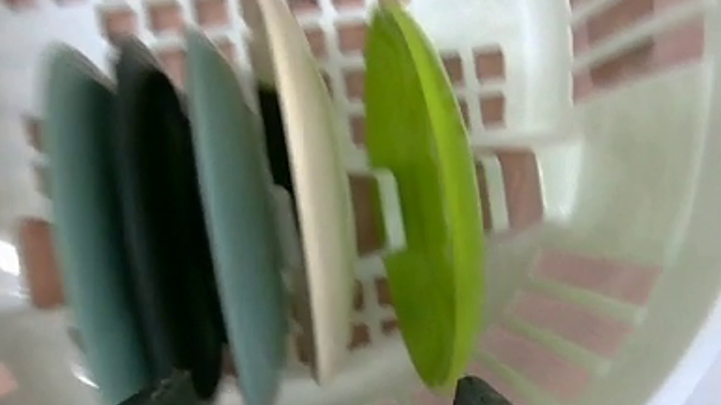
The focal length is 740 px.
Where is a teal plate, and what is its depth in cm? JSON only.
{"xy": [81, 102], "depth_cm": 23.0}
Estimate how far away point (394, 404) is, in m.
0.357
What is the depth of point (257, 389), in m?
0.249
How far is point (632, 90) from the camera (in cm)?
29.3
